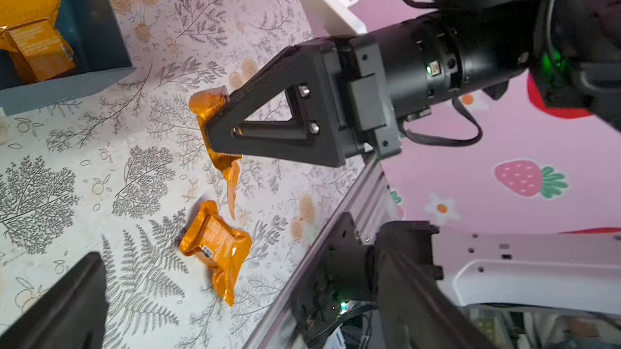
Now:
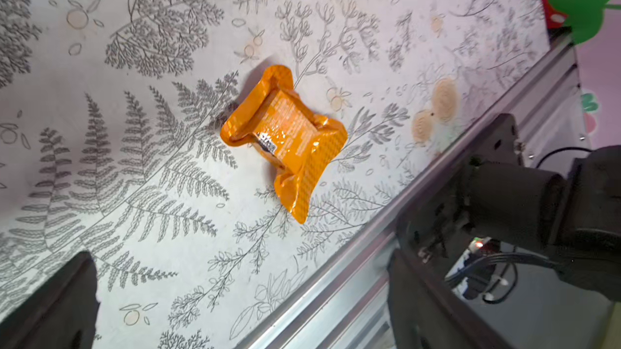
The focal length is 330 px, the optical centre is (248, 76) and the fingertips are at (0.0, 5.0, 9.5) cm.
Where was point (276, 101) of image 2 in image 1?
[210, 223]
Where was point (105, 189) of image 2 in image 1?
[112, 299]
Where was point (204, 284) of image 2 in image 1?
out of view
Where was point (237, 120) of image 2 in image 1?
[188, 239]
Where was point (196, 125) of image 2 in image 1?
[163, 247]
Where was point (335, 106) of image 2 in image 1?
[242, 222]
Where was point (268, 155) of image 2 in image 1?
[208, 260]
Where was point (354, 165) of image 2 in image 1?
[259, 261]
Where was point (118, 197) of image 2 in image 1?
[119, 303]
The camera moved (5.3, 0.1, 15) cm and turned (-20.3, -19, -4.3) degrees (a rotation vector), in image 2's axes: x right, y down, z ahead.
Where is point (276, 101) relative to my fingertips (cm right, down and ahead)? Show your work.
Same point in image 1: (210, 223)
Lens distortion: small
Corrected for the turn = (210, 223) rotated by (20.3, 19, 4.3) degrees = (314, 99)
Shift in x = 314 − 276 = 38 px
Pixels from centre = 314 − 248 = 66 px
Depth = (focal length × move right − pixels from centre × move ahead) / shift = (330 × 5.3 − 66 × 15) / 38 = (1749 − 990) / 38 = 759 / 38 = 20.0 cm
Right of the camera = (x − centre x) × depth / focal length = (276 − 248) × 20.0 / 330 = 1.7 cm
Down from the camera = (y − centre y) × depth / focal length = (101 − 76) × 20.0 / 330 = 1.5 cm
Offset = (right, down, depth) − fingertips = (1.7, 1.5, 20.0) − (0.0, 5.0, 9.5) = (1.7, -3.5, 10.5) cm
Between the fingers? no
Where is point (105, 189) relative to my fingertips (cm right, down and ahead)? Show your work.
Same point in image 1: (112, 299)
Lens distortion: small
Corrected for the turn = (112, 299) rotated by (20.3, 19, 4.3) degrees = (230, 142)
Shift in x = 230 − 105 = 125 px
Pixels from centre = 230 − 248 = -18 px
Depth = (focal length × move right − pixels from centre × move ahead) / shift = (330 × 5.3 − (-18) × 15) / 125 = (1749 − (-270)) / 125 = 2019 / 125 = 16.2 cm
Right of the camera ≈ -7.0 cm
Down from the camera ≈ 5.2 cm
Offset = (right, down, depth) − fingertips = (-7.0, 5.2, 16.2) − (0.0, 5.0, 9.5) = (-7.0, 0.2, 6.7) cm
Between the fingers? no
